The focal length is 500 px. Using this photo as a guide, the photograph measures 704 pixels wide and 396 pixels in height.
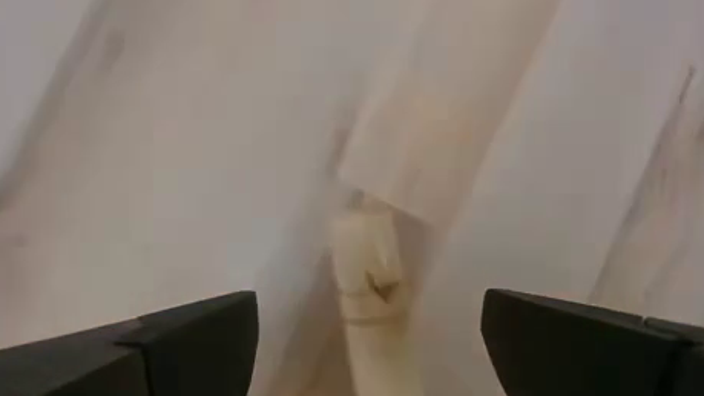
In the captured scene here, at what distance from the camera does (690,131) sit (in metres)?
0.150

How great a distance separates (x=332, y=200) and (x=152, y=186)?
0.055m

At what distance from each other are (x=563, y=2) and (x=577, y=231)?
70mm

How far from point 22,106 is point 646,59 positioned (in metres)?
0.193

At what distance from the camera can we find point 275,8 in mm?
159

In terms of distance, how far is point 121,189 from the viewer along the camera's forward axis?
14.9 centimetres

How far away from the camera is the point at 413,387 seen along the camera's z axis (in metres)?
0.123

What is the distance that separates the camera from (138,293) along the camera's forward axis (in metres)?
0.144

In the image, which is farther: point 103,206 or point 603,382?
point 103,206

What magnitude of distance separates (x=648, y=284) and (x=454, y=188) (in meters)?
0.061

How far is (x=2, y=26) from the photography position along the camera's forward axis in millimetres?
159

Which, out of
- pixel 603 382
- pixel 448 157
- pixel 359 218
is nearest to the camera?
pixel 603 382

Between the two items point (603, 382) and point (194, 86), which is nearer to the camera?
point (603, 382)

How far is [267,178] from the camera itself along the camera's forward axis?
14.9cm

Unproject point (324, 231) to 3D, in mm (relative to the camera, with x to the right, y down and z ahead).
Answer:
(-8, 10, 146)

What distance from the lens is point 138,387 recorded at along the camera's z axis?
58 millimetres

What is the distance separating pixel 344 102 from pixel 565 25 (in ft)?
0.232

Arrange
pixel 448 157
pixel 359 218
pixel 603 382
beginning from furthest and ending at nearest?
pixel 448 157 > pixel 359 218 > pixel 603 382

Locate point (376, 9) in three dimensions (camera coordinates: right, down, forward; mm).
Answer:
(7, -58, 158)

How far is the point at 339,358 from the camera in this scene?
14.0 cm

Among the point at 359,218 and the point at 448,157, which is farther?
the point at 448,157

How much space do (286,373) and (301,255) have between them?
3.4cm

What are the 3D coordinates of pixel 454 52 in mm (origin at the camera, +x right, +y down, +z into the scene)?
(31, -44, 155)
